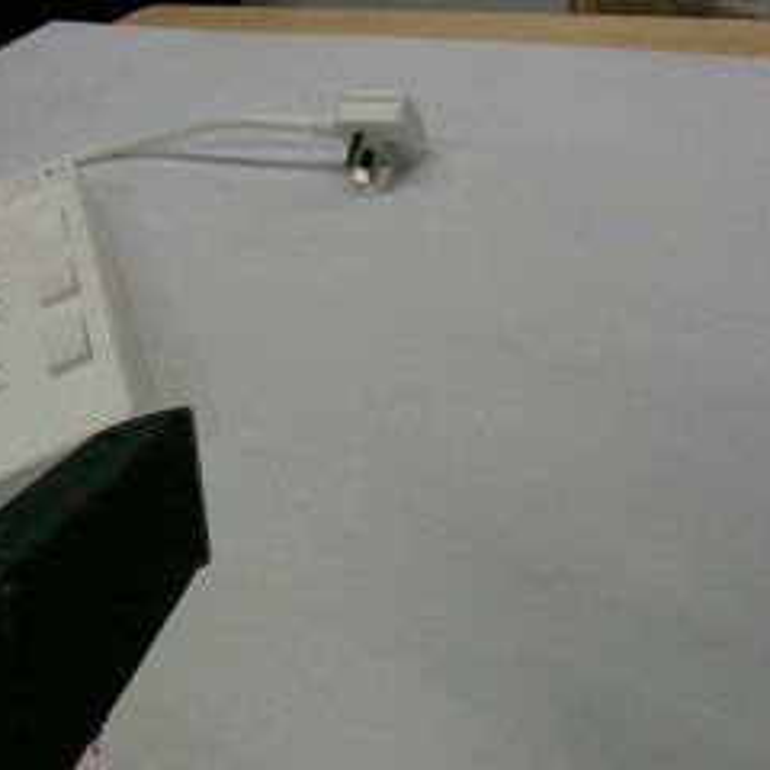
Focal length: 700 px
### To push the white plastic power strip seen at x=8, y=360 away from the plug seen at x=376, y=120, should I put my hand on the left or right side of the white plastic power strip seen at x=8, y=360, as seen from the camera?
right

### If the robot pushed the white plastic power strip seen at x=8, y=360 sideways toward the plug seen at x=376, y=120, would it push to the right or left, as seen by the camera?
right

